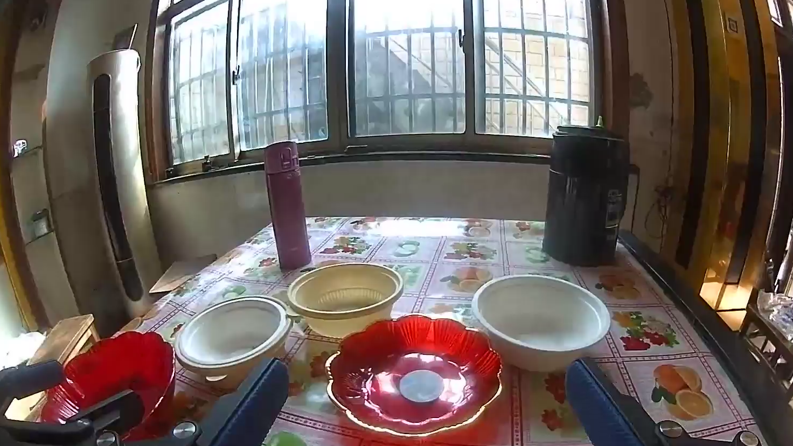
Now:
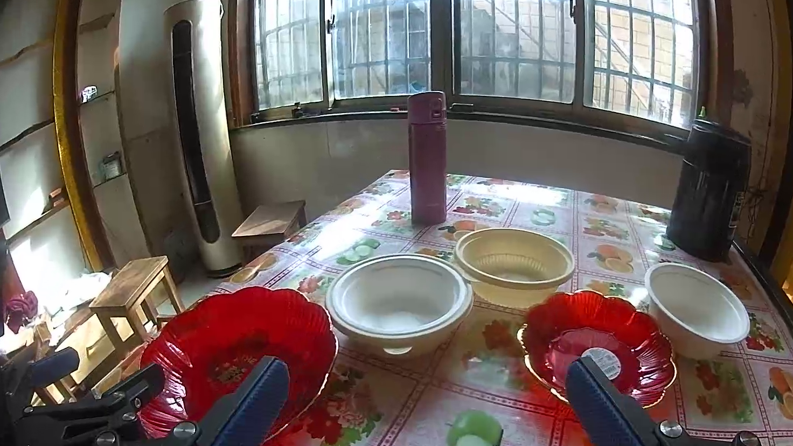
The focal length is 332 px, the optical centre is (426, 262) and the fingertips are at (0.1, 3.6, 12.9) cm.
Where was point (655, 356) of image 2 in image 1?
[479, 374]
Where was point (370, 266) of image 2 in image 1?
[217, 309]
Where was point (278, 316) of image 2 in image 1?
[141, 356]
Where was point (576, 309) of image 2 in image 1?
[399, 334]
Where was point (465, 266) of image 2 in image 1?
[290, 303]
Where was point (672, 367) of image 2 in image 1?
[498, 383]
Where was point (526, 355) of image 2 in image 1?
[331, 380]
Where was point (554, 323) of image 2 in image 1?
[371, 349]
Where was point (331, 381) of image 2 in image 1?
[176, 408]
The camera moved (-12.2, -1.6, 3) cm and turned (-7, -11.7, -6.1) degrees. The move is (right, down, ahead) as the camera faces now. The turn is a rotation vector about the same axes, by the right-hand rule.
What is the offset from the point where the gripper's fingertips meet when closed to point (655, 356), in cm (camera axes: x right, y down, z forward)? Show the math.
In image 1: (479, 374)
Lens distortion: too large to triangulate
Estimated depth ≈ 25.7 cm
Right of the camera ≈ 22.3 cm
Down from the camera ≈ 9.2 cm
From the fingertips = (right, down, depth) - fingertips = (22.3, 9.2, 25.7) - (0.1, 3.6, 12.9) = (22.2, 5.6, 12.8) cm
Would the fingertips close on that exact spot? no
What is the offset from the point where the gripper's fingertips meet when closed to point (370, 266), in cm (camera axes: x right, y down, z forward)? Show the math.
In image 1: (217, 309)
Lens distortion: too large to triangulate
Estimated depth ≈ 36.4 cm
Right of the camera = (x - centre x) · depth / focal length = (370 - 426) · 36.4 / 332 = -6.1 cm
Down from the camera = (y - centre y) · depth / focal length = (266 - 262) · 36.4 / 332 = 0.4 cm
From the fingertips = (right, down, depth) - fingertips = (-6.1, 0.4, 36.4) - (0.1, 3.6, 12.9) = (-6.2, -3.2, 23.5) cm
Would the fingertips close on that exact spot? no
